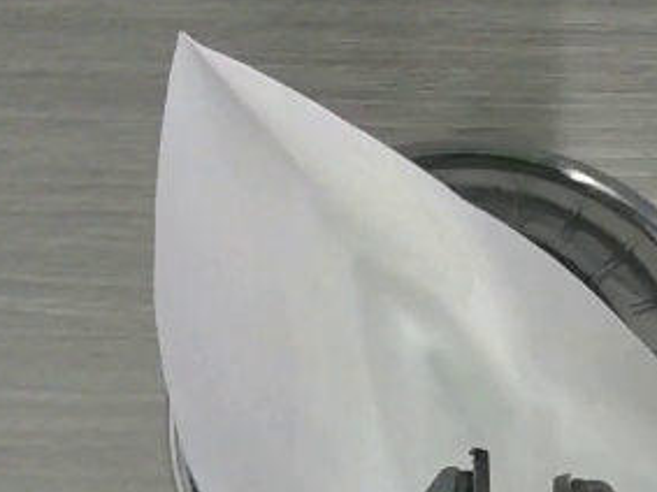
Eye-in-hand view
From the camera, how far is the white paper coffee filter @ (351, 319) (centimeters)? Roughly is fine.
The white paper coffee filter @ (351, 319) sits about 16 cm away.

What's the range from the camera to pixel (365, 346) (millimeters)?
About 164 mm.

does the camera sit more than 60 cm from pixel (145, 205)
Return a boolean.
False

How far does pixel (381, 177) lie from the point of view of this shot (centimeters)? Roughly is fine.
That's 17 cm.

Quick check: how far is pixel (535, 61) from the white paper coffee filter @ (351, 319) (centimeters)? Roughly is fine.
Around 23 cm, point to point.

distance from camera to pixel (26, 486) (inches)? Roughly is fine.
Around 17 in.

